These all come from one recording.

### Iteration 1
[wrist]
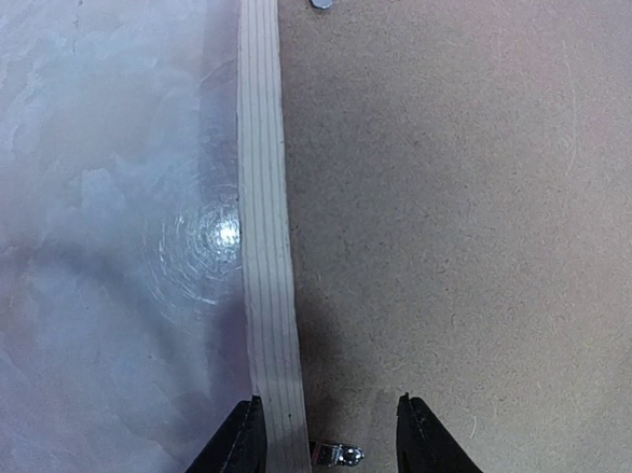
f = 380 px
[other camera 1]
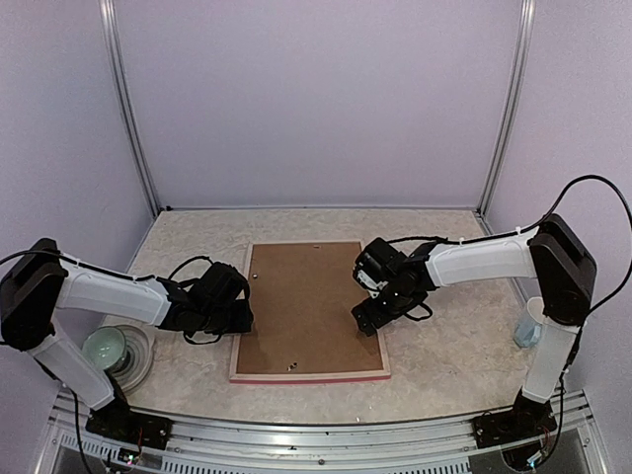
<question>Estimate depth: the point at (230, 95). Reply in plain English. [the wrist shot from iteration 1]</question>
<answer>From the lens, the point at (230, 95) is about 5.0 in away.</answer>

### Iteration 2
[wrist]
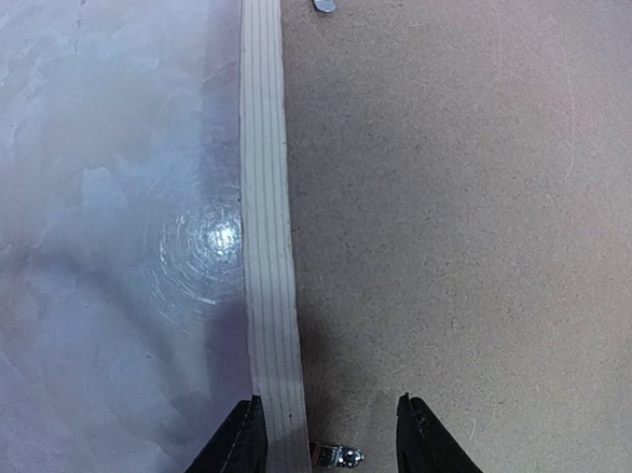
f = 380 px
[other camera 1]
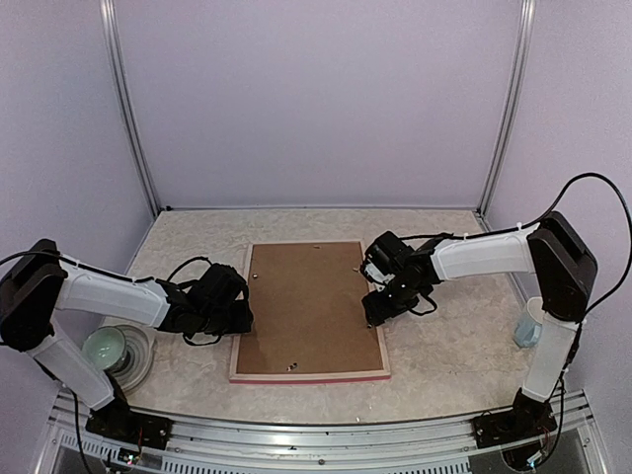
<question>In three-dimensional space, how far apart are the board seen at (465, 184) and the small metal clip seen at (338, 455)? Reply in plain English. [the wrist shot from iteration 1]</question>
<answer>A straight line from the board seen at (465, 184) to the small metal clip seen at (338, 455) would be 4.1 in long.</answer>
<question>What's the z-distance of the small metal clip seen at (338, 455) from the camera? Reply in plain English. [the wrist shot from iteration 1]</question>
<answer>The scene depth at the small metal clip seen at (338, 455) is 4.3 in.</answer>
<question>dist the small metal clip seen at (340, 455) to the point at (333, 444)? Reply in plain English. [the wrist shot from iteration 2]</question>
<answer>The segment joining the small metal clip seen at (340, 455) and the point at (333, 444) has a length of 0.2 in.</answer>
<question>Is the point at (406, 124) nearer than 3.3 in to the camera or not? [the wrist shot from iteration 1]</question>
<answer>no</answer>
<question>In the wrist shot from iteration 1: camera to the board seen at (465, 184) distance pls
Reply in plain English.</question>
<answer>Measured from the camera, the board seen at (465, 184) is 5.2 in away.</answer>
